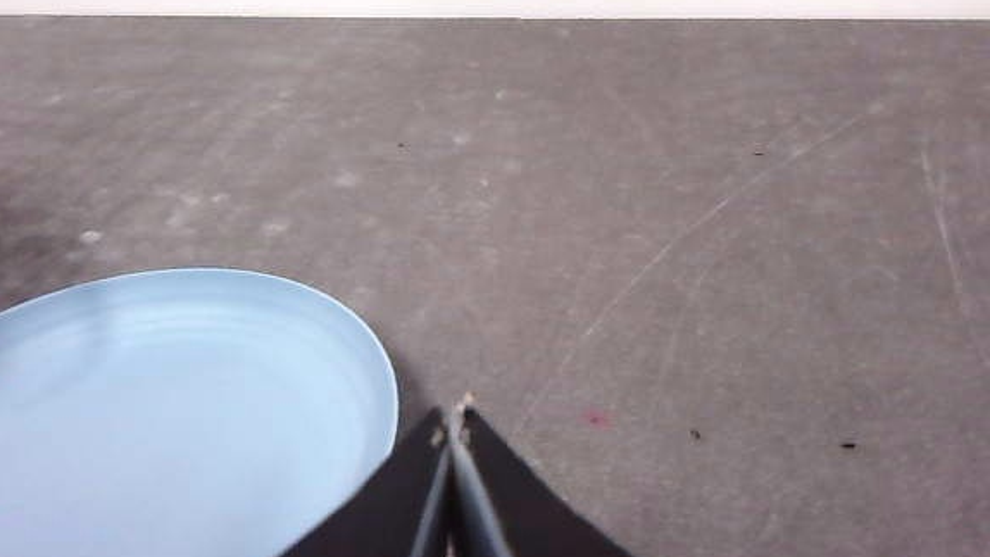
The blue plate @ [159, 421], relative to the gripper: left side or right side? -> left
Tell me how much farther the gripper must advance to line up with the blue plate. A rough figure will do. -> 0.15m
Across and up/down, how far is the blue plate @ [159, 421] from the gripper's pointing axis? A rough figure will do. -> left 0.11m; down 0.09m
